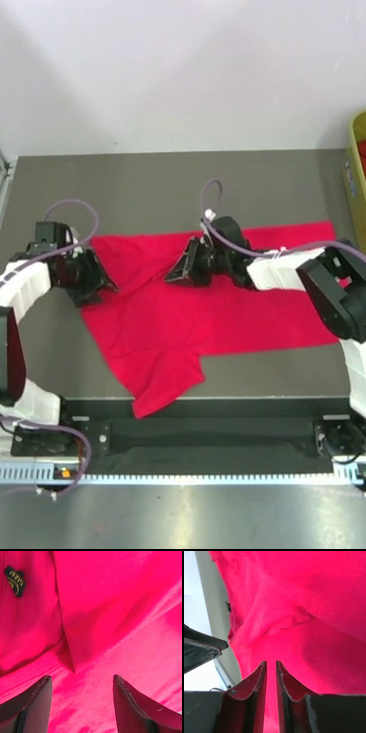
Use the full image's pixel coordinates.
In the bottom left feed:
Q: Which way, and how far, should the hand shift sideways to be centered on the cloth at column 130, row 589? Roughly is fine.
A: 4 centimetres to the right
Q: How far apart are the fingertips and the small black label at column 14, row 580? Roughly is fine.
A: 8 centimetres
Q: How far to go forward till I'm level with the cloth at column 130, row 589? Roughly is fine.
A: 7 centimetres
